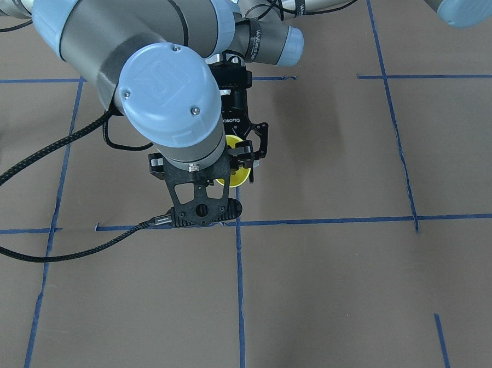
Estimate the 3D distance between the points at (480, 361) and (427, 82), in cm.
67.9
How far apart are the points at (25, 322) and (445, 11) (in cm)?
100.8
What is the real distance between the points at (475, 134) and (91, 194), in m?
0.95
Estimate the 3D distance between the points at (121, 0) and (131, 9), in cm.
1.3
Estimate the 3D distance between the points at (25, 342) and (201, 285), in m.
0.34
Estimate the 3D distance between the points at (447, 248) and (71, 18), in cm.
81.9
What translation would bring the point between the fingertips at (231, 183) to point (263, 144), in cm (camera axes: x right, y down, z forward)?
5.6, -6.7, 0.2
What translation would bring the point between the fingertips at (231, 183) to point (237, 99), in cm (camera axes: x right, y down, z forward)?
1.2, -14.4, -0.6
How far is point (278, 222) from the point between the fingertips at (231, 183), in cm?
22.9
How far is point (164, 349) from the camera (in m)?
0.73
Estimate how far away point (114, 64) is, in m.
0.31
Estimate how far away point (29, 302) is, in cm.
75.1
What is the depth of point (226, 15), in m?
0.46
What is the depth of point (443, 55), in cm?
106.4
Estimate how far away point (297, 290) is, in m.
0.78
